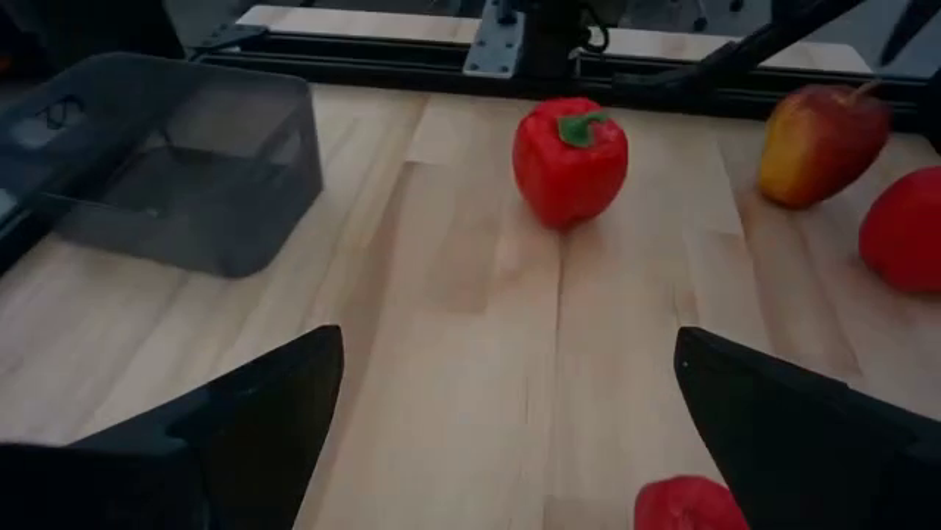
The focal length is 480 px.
If a robot misplaced the red bell pepper located at [569, 146] onto the red apple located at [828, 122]'s location, which direction in the image fixes it, right or left?
A: left B: right
=> A: left
If the red apple should be pushed away from the red bell pepper located at [569, 146], do the fingers go on its right or left side in the camera image?
A: left B: right
=> A: left
